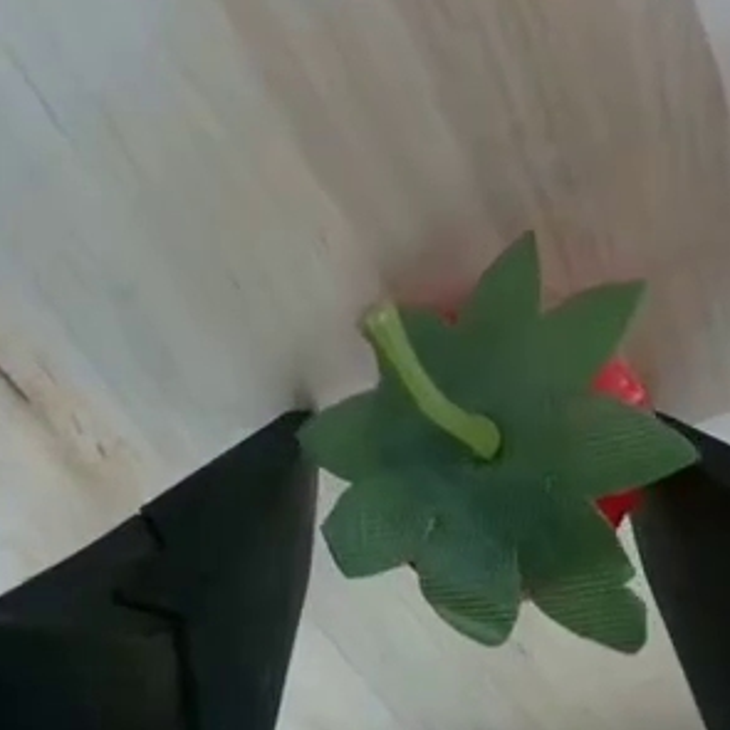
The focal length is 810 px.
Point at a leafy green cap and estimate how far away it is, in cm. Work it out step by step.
Location: (369, 468)
Opposite edges: (438, 618), (577, 292)
Size in the image = √((577 - 438)² + (618 - 292)²) = 354 px
Real size ≈ 3.8 cm
Distance = focal length × real size / size in the image = 810 × 3.8 / 354 = 8.7 cm
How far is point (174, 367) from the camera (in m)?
0.107
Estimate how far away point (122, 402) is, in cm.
11.0
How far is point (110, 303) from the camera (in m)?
0.102
